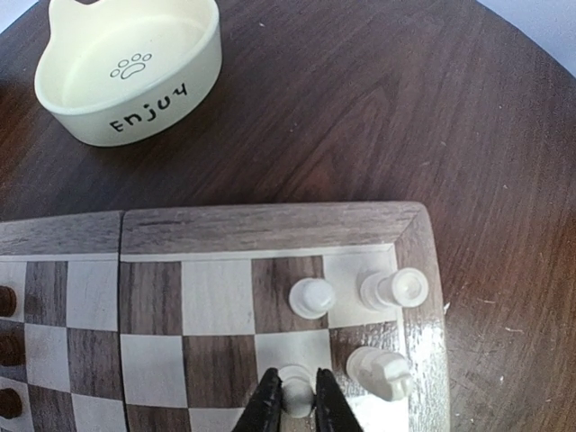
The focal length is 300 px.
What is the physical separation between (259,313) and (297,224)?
0.132 feet

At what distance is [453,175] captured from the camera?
6.82 inches

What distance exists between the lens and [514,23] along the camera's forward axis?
9.94 inches

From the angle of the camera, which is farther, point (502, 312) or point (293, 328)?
point (502, 312)

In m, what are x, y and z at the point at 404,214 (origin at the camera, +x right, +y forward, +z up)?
(0.050, 0.135, 0.005)

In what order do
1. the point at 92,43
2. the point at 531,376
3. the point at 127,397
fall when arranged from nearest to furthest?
the point at 127,397 → the point at 531,376 → the point at 92,43

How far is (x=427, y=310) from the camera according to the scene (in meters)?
0.12

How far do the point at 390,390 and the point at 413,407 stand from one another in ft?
0.16

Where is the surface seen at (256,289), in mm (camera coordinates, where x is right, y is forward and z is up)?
(-16, 119, -26)

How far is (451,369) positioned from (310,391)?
0.318 feet

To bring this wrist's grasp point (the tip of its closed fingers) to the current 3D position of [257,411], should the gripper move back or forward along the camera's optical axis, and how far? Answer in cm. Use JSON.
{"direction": "back", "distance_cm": 2.6}

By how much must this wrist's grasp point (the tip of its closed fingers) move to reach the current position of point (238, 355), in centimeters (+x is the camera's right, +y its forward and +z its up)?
(-2.4, 1.8, 0.2)

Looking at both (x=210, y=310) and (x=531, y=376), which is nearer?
(x=210, y=310)

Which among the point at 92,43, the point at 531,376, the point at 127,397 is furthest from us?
the point at 92,43

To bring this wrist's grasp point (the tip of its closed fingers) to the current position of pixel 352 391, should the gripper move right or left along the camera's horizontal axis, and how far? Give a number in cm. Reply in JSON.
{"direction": "right", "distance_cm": 2.2}

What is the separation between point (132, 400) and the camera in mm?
100

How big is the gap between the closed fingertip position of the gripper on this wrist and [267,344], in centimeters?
2.4

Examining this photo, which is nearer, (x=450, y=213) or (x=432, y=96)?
(x=450, y=213)

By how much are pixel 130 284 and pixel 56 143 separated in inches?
5.15

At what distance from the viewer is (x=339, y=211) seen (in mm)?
132

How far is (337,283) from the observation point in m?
0.12

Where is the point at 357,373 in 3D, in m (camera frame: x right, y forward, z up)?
(0.023, 0.101, -0.055)

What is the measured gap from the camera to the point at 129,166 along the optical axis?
15.7 centimetres

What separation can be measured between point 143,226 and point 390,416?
135mm

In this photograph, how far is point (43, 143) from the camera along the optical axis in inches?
6.16

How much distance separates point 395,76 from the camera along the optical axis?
19.3 cm

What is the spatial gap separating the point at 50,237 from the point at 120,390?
0.263ft
